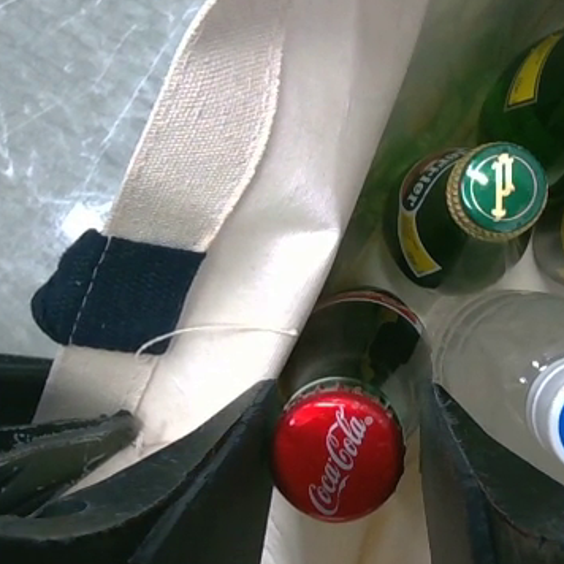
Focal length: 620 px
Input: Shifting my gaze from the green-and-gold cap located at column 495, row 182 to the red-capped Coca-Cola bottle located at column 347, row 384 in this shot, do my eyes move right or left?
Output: left
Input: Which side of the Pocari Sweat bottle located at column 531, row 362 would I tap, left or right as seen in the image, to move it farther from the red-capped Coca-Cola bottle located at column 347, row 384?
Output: left
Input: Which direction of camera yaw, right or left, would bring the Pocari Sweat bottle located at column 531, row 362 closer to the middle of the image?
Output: right
